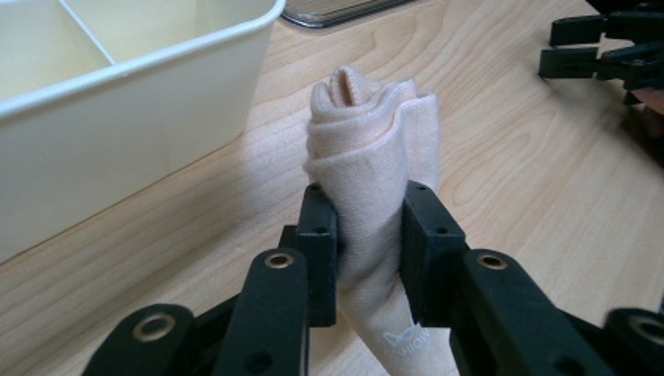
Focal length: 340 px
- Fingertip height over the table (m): 0.057
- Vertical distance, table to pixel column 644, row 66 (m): 0.057
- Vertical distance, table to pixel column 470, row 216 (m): 0.000
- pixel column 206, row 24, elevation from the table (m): 0.027
